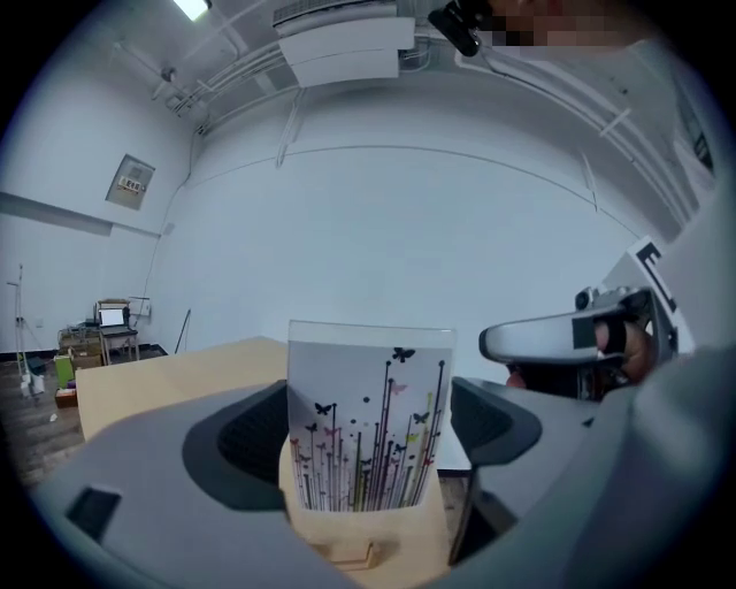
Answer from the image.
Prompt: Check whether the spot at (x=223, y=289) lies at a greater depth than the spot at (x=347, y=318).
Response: yes

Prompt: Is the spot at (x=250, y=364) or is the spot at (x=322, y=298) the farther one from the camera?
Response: The spot at (x=322, y=298) is deeper.

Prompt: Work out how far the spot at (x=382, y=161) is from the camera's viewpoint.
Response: Maybe 0.960m.

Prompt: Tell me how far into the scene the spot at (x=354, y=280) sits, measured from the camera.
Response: Its depth is about 0.964m.

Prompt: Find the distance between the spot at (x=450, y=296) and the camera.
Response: Approximately 0.882m.

